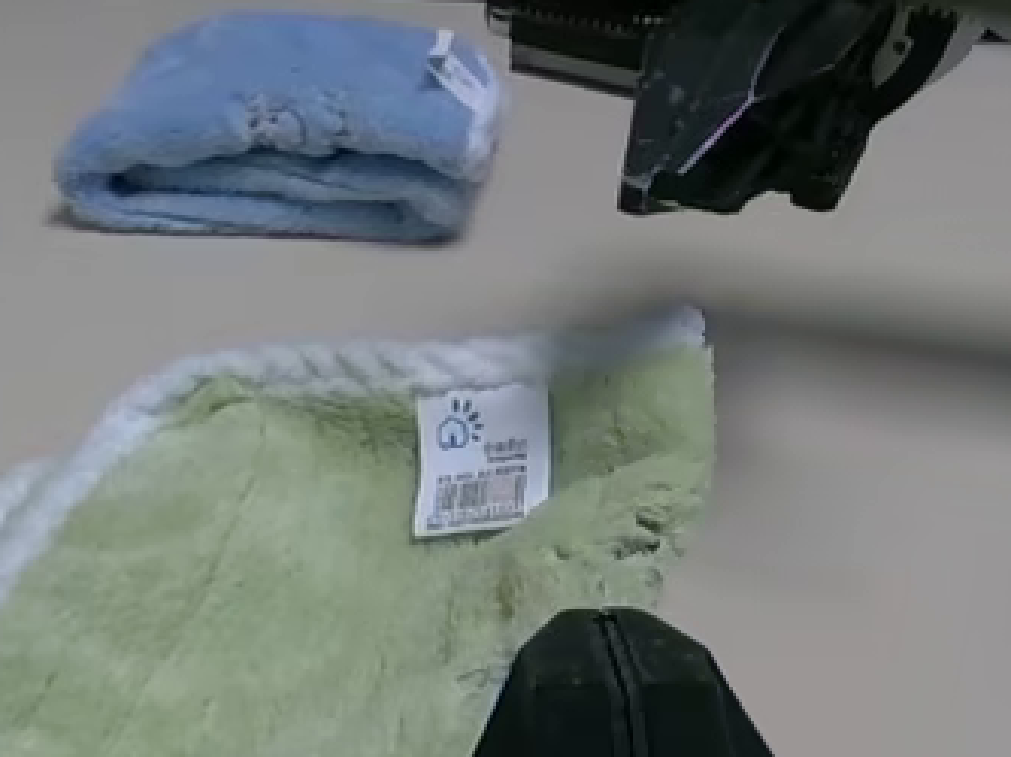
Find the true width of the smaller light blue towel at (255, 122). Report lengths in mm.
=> The width of the smaller light blue towel at (255, 122) is 155 millimeters.
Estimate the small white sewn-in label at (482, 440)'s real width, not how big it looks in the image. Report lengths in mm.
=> The real width of the small white sewn-in label at (482, 440) is roughly 25 millimeters.
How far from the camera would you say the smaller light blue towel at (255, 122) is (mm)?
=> The smaller light blue towel at (255, 122) sits 440 millimeters from the camera.
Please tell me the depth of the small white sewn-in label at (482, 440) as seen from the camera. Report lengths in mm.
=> The range from the camera to the small white sewn-in label at (482, 440) is 235 millimeters.
